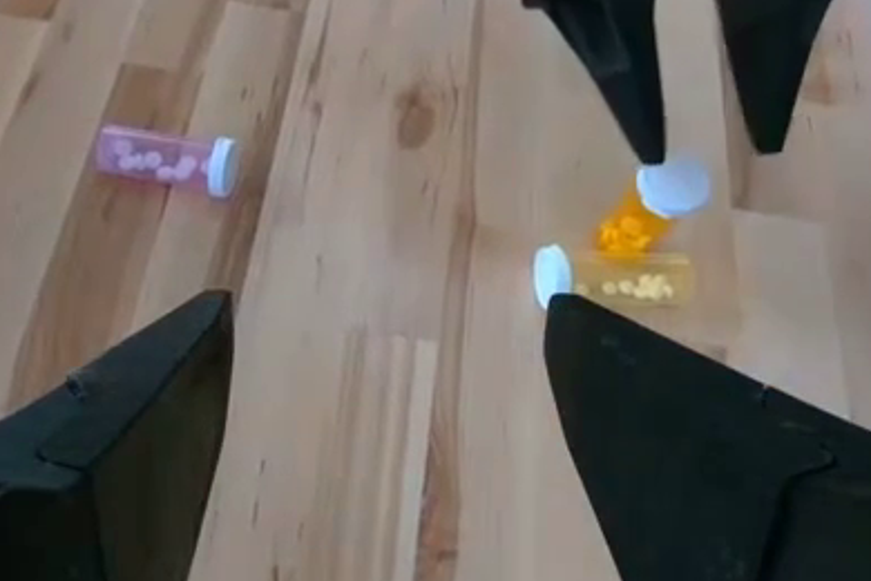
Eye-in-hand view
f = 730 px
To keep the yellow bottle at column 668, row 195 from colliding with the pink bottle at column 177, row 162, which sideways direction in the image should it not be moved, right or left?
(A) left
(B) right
A
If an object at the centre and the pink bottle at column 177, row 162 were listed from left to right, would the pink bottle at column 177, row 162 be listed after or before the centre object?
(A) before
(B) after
A
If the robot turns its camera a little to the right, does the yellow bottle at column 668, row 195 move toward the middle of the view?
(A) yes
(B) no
A
